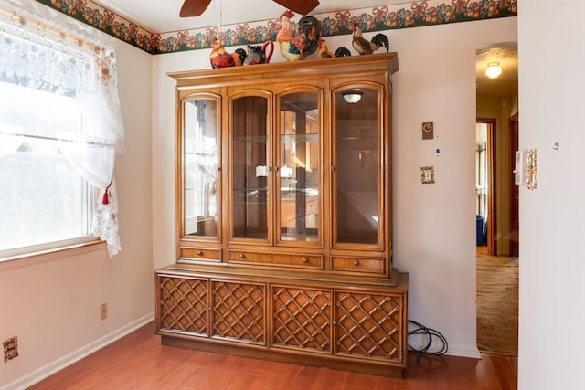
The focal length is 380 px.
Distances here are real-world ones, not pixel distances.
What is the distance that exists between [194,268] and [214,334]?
1.66ft

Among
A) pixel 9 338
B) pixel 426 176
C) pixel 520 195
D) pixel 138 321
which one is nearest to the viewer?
pixel 520 195

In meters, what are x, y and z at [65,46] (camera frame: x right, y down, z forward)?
(-1.52, -1.00, 2.53)

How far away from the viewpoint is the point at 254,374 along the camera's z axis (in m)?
2.49

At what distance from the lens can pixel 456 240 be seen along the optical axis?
2.76 meters

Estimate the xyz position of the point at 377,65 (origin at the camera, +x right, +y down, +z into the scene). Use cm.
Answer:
(56, -86, 250)

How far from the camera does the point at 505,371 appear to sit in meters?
2.54

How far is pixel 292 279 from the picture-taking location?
2584 millimetres

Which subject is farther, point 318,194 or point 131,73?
point 131,73

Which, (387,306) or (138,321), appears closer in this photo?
(387,306)

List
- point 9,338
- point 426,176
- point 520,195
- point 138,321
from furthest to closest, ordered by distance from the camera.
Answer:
point 138,321 → point 426,176 → point 9,338 → point 520,195

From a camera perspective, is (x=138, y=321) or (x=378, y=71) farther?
(x=138, y=321)

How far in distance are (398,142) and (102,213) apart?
7.47 feet

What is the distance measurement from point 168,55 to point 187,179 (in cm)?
126

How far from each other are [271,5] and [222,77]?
657mm

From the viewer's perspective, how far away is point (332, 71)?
102 inches

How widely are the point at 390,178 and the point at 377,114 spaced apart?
45 centimetres

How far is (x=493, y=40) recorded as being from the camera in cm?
266

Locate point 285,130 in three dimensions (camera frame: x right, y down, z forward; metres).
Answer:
(-0.05, -0.47, 2.76)

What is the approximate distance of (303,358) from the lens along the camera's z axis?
2609mm

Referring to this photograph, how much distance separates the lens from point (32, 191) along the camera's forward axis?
2389 mm

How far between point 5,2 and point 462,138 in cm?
300

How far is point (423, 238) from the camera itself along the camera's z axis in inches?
111
